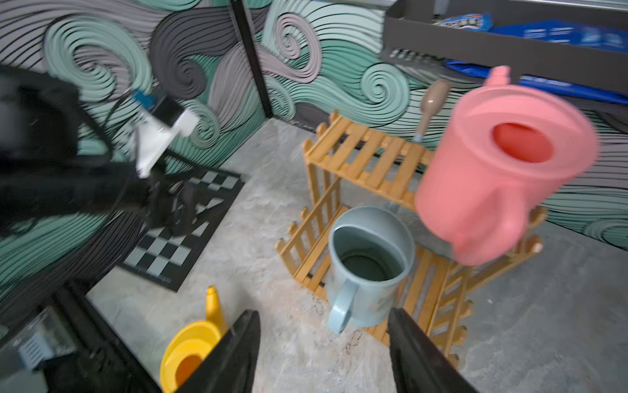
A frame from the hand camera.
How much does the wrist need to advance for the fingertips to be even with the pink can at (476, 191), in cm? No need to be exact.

10

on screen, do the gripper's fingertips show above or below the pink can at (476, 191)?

below

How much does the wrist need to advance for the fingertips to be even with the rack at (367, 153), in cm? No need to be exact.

25

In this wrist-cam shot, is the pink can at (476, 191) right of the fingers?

yes

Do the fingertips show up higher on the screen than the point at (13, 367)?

yes

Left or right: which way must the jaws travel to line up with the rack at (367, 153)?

right

